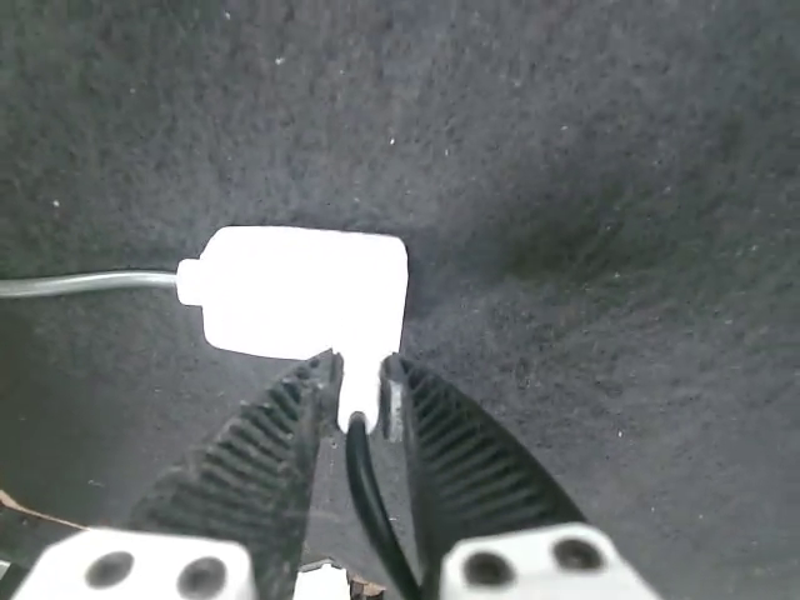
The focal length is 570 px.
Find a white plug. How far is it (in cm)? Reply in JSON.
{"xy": [281, 293], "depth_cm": 14.0}
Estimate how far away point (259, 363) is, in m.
0.169
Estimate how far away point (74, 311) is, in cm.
16.2
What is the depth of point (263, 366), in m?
0.170
